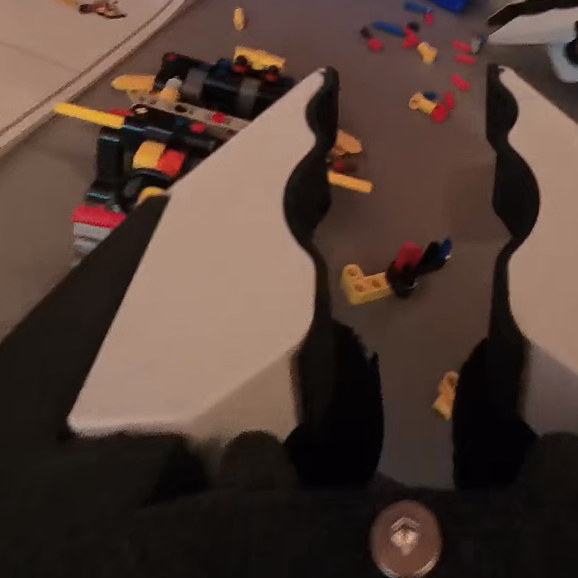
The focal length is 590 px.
how far the surface at (140, 164) from the surface at (445, 192)
[cm] Return JSON.
Answer:
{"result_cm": 15.9}
Tell me the distance between the camera and the surface at (259, 218). [cm] Return JSON.
Answer:
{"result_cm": 9.2}
Please tell me whether the surface at (92, 387) or the surface at (390, 248) is farther from the camera. Return JSON.
Answer:
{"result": "surface at (390, 248)"}
How far does the surface at (259, 218) sit from the surface at (92, 387)? [cm] Return JSON.
Answer:
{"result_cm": 3.0}
What depth does the camera see the surface at (445, 192) at? [cm] Return JSON.
Answer:
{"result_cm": 31.2}
